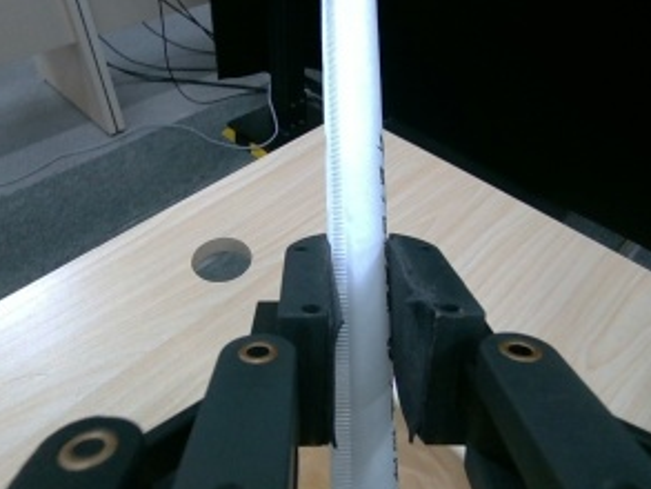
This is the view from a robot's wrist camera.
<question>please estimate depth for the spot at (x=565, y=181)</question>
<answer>Looks like 0.810 metres.</answer>
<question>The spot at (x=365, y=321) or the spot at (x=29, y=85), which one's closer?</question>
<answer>Going with the spot at (x=365, y=321).</answer>
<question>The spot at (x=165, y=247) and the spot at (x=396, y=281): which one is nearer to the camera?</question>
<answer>The closer one is the spot at (x=396, y=281).</answer>
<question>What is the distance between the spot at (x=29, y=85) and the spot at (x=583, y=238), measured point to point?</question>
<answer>About 2.047 metres, straight-line.</answer>
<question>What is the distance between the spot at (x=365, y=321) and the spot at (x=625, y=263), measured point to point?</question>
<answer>roughly 0.397 metres</answer>
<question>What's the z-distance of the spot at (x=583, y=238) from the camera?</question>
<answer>It's roughly 0.427 metres from the lens.</answer>
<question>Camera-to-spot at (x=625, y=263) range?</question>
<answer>About 0.410 metres.</answer>
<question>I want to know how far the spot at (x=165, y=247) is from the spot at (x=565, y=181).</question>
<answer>0.681 metres or so.</answer>
